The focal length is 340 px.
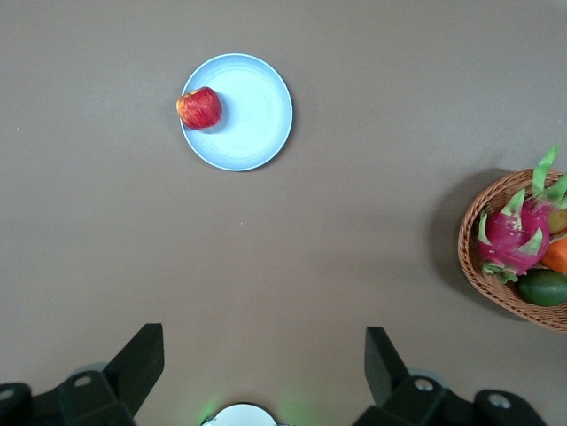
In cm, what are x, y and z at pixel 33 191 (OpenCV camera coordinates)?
(-48.7, -4.9, 65.5)

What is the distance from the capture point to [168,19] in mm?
595

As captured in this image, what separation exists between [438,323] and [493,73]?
478mm

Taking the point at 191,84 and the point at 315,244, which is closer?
the point at 191,84

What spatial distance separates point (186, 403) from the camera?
728 millimetres

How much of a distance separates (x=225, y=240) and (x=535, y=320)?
1.940 feet

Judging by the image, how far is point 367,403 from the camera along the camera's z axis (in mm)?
719

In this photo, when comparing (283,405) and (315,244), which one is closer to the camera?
(315,244)

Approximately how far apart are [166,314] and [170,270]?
0.10 meters

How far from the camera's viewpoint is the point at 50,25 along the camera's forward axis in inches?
23.64

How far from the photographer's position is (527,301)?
2.041 ft

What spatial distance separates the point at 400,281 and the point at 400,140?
0.27 m

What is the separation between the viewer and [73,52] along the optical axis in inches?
23.93

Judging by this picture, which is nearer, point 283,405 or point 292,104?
point 292,104

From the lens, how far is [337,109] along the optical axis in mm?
616

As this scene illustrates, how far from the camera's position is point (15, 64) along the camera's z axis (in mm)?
614

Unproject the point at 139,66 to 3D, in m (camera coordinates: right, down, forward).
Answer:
(-0.263, -0.269, 0.610)

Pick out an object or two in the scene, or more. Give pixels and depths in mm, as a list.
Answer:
- light blue plate (250, 116): 616 mm
- oval brown wicker basket (474, 267): 607 mm
